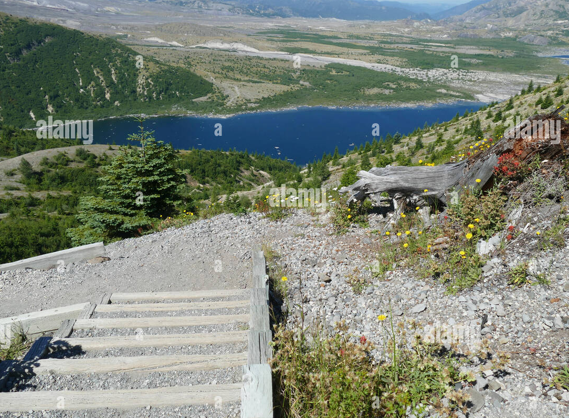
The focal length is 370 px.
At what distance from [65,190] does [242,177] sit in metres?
25.8

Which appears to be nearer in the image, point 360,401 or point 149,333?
point 360,401

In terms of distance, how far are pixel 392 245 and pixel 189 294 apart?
422 cm

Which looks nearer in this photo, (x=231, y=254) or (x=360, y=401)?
(x=360, y=401)

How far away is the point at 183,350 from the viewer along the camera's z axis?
16.6 ft

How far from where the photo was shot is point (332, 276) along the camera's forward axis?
23.9 ft

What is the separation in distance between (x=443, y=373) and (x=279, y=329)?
1914 millimetres

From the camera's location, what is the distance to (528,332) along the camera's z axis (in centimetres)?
449

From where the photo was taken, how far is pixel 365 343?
15.0ft

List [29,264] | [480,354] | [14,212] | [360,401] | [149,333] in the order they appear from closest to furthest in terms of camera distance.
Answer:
[360,401], [480,354], [149,333], [29,264], [14,212]

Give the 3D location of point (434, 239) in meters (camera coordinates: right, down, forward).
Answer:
(2.91, 0.59, 6.96)

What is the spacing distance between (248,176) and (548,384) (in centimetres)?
6275

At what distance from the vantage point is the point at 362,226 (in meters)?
9.14

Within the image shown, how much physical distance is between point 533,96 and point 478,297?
29833mm

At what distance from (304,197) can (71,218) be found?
26.9 metres

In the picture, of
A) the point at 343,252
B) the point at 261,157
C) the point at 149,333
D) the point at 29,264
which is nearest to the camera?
the point at 149,333

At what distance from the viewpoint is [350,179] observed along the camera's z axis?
11781 mm

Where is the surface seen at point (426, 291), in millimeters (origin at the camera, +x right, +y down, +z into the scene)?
(2361, 1380, 5955)

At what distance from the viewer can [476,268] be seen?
5833 mm

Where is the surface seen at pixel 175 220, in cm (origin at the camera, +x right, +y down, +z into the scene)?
(-371, 39, 1258)

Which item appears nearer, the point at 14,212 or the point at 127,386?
the point at 127,386

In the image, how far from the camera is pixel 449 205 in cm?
778

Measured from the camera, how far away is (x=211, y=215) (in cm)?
1245
